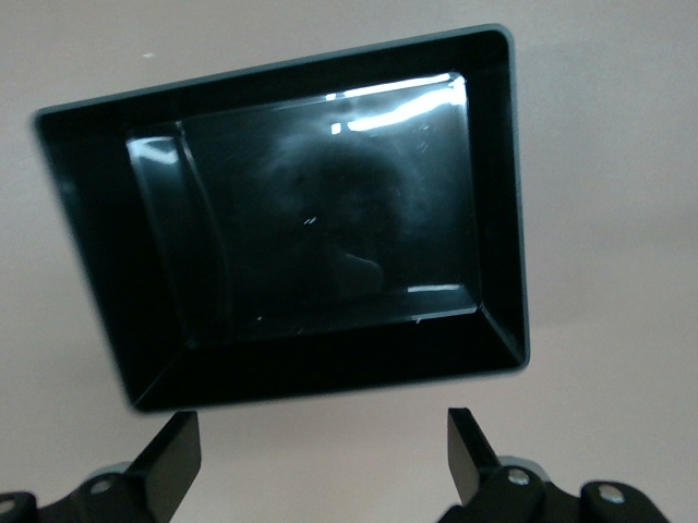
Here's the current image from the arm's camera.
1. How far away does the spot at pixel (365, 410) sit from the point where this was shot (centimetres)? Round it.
45cm, roughly.
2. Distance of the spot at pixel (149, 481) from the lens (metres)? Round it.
It's 0.11m away.
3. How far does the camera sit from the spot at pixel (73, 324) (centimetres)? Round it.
Approximately 44cm.
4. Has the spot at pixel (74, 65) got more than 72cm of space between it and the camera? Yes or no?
No
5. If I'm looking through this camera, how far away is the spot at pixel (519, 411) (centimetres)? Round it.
Close to 44cm.
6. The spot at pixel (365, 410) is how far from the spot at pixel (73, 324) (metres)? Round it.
Somewhere around 0.32m.
